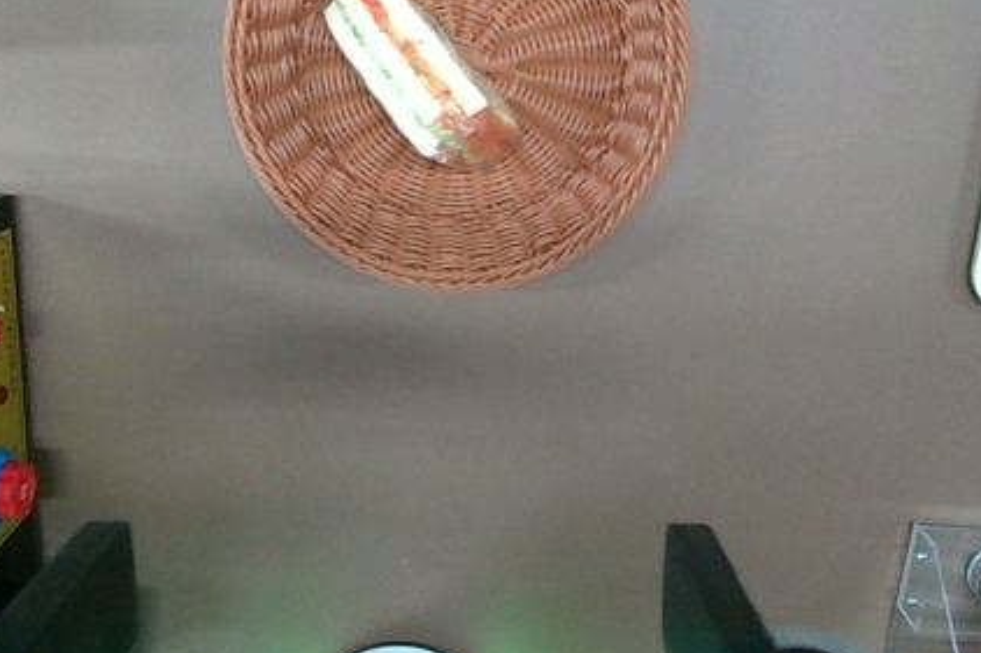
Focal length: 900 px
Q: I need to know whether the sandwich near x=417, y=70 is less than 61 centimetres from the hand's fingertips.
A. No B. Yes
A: B
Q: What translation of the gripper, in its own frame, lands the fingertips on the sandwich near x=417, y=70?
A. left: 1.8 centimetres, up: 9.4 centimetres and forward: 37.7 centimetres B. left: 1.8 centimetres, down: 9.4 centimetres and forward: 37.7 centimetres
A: A
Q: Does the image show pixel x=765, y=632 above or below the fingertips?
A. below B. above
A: A
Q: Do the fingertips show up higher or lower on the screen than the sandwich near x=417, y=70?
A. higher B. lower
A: B
